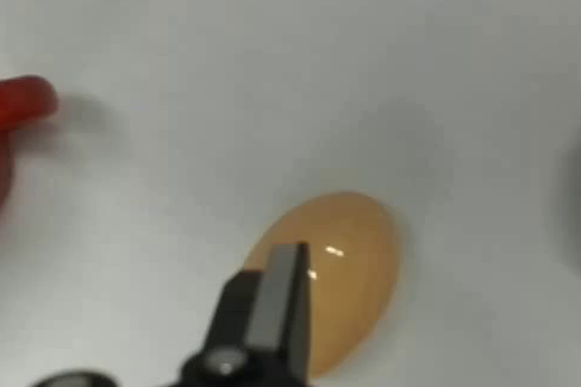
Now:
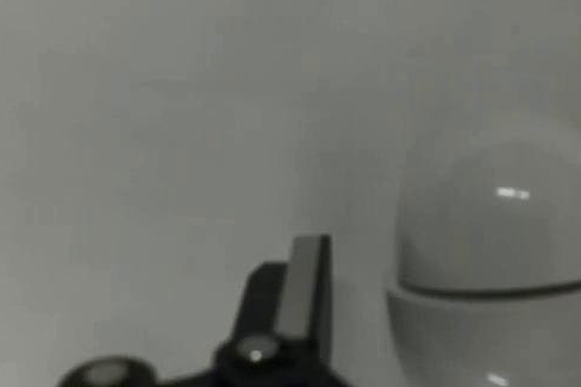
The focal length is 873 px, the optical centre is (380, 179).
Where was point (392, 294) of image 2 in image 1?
[578, 137]
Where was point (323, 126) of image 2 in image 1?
[575, 26]
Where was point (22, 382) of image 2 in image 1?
[336, 117]
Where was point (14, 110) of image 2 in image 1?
out of view
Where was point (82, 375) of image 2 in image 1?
on the gripper
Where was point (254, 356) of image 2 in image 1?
on the gripper
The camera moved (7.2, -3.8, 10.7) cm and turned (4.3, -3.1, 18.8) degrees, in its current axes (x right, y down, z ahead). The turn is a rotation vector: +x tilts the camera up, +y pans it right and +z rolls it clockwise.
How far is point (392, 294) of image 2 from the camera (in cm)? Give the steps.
Match in image 1: (578, 137)
Lens distortion: small
Without the rotation = (578, 137) rotated by (-4.3, 3.1, -18.8) degrees = (613, 131)
Parallax in x = 613 − 392 = 221 px
Pixels from centre = 613 − 380 = 233 px
Depth = (focal length × move right − pixels from centre × move ahead) / parallax = (873 × 7.2 − 233 × 10.7) / 221 = (6285.6 − 2493.1) / 221 = 3792.5 / 221 = 17.2 cm
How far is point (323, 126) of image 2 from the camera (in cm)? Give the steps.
Match in image 1: (575, 26)
Lens distortion: small
Without the rotation = (575, 26) rotated by (-4.3, 3.1, -18.8) degrees = (572, 28)
Parallax in x = 572 − 323 = 249 px
Pixels from centre = 572 − 380 = 192 px
Depth = (focal length × move right − pixels from centre × move ahead) / parallax = (873 × 7.2 − 192 × 10.7) / 249 = (6285.6 − 2054.4) / 249 = 4231.2 / 249 = 17.0 cm
